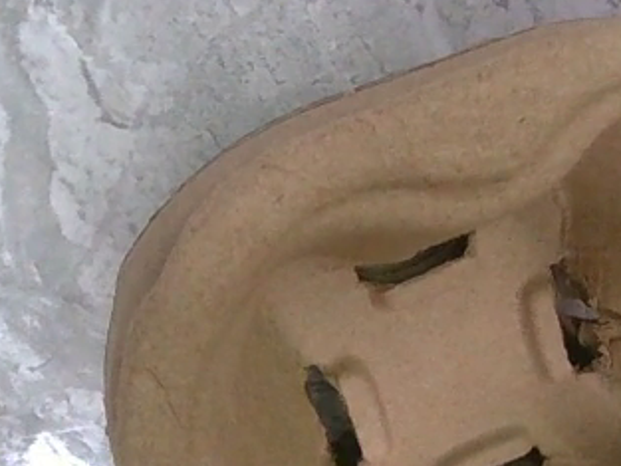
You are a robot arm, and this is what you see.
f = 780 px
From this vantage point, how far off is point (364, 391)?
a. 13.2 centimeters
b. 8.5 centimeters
a
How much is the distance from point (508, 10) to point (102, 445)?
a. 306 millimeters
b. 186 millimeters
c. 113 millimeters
c
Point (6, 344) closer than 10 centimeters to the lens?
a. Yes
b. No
b
